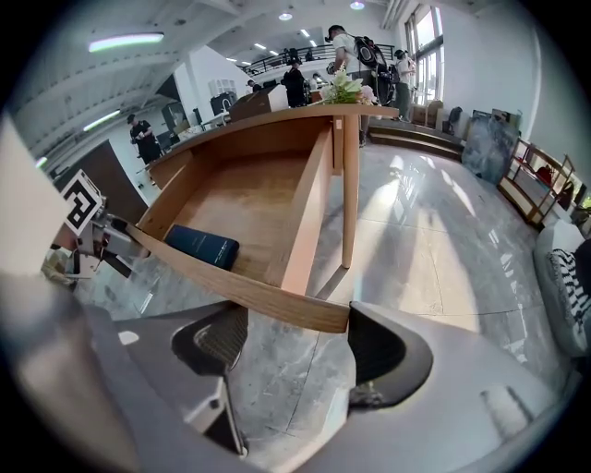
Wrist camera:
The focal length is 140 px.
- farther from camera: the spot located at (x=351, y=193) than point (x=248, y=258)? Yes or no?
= yes
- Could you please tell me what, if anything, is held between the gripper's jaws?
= The gripper's jaws are open and don't appear to be holding anything.
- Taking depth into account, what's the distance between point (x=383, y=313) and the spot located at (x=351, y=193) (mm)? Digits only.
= 265
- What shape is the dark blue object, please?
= It is a flat rectangle with rounded corners.
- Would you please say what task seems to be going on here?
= Possibly closing a drawer, or retrieving something from it.
